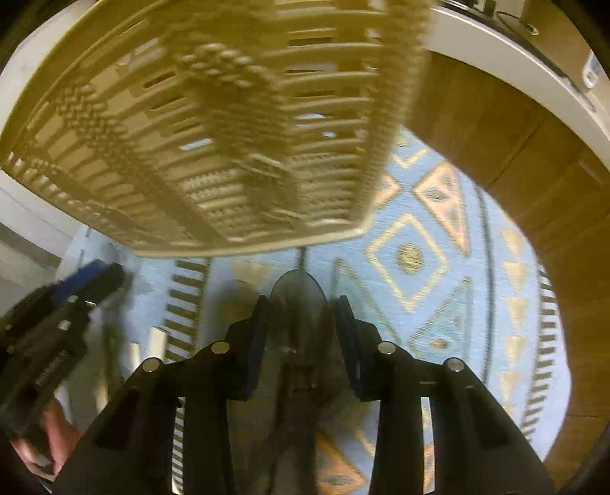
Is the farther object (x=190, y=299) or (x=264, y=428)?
(x=190, y=299)

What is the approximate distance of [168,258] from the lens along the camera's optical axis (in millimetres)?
137

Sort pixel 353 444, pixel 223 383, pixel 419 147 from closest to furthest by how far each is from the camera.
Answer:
pixel 223 383, pixel 353 444, pixel 419 147

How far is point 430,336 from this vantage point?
109 mm

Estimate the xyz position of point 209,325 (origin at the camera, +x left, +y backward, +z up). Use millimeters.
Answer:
(54, -122, -45)

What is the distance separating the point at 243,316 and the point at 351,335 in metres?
0.063

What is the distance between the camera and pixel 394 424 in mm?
45

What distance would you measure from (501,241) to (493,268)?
0.022 metres

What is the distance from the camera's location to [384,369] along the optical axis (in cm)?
6.9

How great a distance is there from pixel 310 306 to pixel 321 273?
0.019m

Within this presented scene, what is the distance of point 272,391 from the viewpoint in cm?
10.6

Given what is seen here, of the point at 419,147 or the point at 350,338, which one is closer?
the point at 350,338

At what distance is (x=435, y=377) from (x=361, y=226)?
0.086 m

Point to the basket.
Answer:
(214, 133)

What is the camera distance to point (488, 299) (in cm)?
11.0

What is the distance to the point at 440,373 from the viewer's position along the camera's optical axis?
0.064m

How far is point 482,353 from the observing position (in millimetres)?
100

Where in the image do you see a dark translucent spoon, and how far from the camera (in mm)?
(297, 305), 120 mm

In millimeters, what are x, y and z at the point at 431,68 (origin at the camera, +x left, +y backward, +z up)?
(-129, -158, 182)
